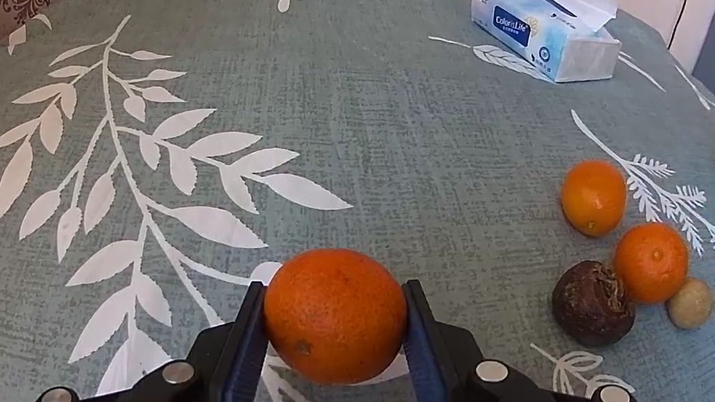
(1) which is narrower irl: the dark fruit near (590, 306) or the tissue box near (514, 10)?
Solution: the dark fruit
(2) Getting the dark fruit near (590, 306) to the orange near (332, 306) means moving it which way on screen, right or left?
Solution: left
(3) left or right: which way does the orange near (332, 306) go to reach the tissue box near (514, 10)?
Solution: right
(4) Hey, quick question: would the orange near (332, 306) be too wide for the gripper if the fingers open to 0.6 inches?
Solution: yes
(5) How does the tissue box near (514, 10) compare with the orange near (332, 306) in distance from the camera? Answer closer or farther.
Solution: farther
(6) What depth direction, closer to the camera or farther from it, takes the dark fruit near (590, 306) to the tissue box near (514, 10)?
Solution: farther
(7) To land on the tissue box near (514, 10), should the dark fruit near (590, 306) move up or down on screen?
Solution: up
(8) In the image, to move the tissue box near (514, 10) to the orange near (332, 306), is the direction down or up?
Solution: down
